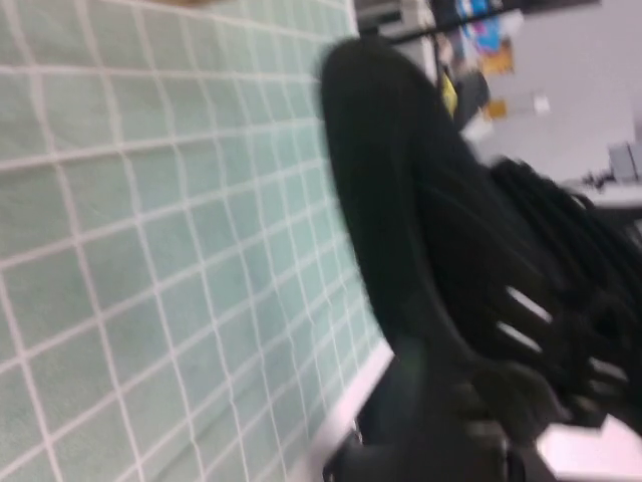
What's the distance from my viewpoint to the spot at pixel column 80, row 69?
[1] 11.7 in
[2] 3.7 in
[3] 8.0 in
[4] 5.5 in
1

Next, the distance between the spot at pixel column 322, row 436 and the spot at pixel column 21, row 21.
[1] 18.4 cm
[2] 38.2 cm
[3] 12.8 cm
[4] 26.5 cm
4

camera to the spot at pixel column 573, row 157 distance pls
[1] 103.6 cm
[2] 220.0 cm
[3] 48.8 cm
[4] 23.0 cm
2

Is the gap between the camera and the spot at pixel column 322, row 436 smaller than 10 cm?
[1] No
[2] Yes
2

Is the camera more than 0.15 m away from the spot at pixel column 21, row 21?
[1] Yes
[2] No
1

